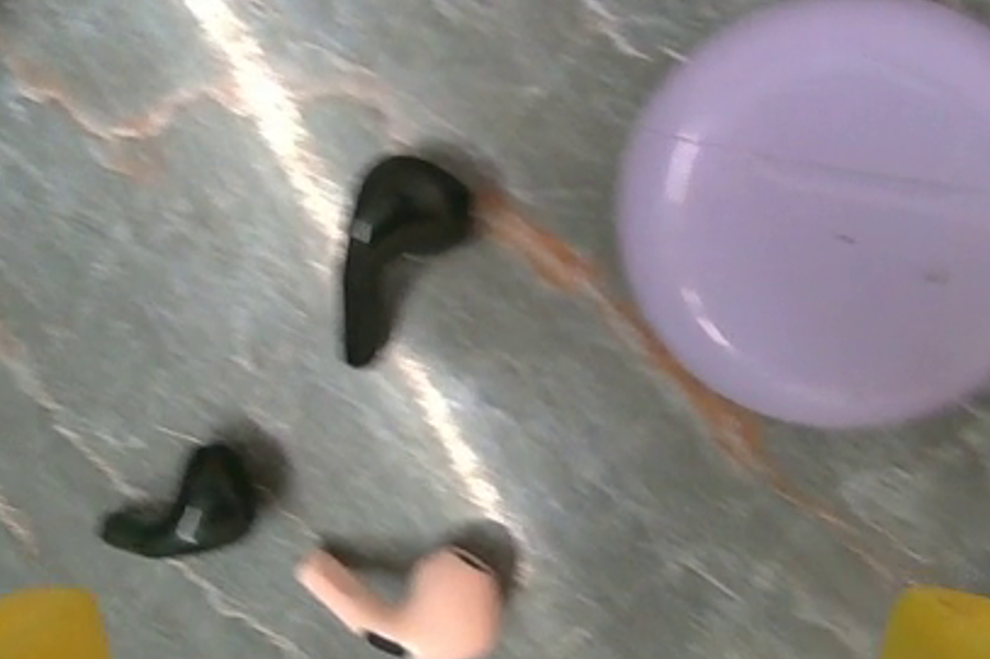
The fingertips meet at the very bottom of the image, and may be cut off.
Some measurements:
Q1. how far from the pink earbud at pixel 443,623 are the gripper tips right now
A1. 4.6 cm

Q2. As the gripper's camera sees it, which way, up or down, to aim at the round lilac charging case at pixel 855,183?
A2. up

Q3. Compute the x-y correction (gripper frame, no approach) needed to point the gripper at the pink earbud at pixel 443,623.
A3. left by 0.7 cm, down by 3.3 cm

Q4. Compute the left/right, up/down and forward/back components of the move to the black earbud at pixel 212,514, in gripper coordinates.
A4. left by 4.2 cm, down by 2.3 cm, forward by 4.5 cm

